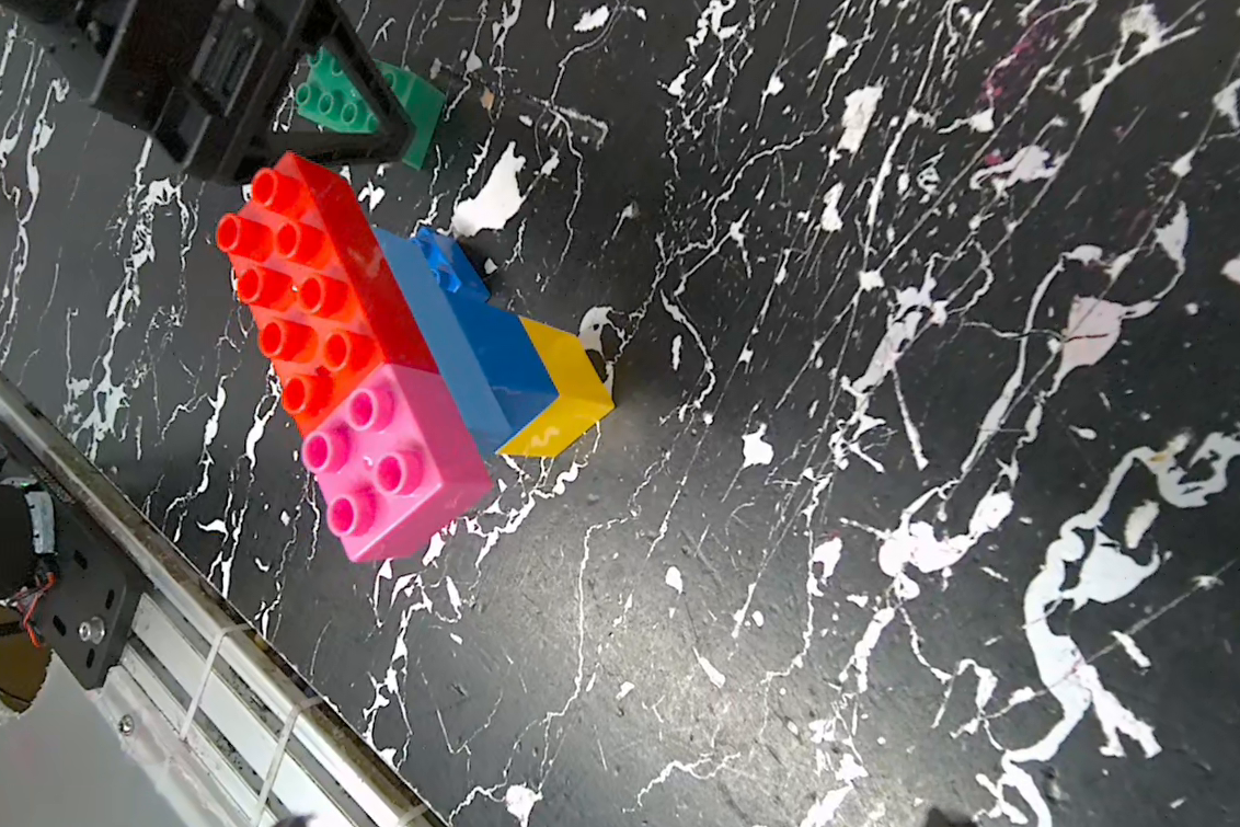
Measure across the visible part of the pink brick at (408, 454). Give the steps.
Physical span: about 3.7 cm
Opposite edges: (323, 497), (464, 427)
Apparent span = sqrt((464 - 323)^2 + (497 - 427)^2) = 157 px
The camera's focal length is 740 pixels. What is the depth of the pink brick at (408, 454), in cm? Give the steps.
Depth = focal length * physical span / apparent span = 740 * 3.7 / 157 = 17.4 cm
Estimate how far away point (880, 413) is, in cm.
23.0
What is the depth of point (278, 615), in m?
0.350
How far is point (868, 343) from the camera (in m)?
0.233
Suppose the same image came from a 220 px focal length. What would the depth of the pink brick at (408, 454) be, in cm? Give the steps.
Depth = focal length * physical span / apparent span = 220 * 3.7 / 157 = 5.2 cm
